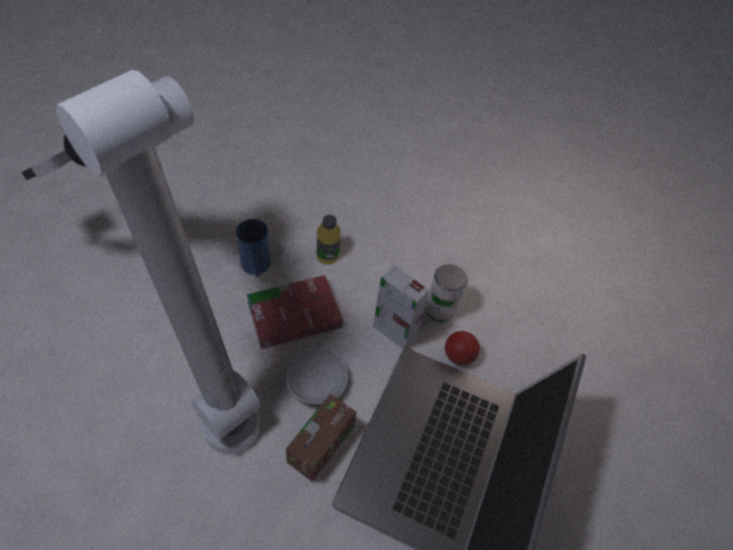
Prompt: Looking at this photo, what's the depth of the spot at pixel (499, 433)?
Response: 1156 mm

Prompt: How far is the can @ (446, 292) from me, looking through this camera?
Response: 1209 mm

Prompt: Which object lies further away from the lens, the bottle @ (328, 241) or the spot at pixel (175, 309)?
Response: The bottle @ (328, 241)

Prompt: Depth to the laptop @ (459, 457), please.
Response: 1123 mm

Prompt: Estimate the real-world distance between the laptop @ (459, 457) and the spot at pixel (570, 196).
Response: 738 mm

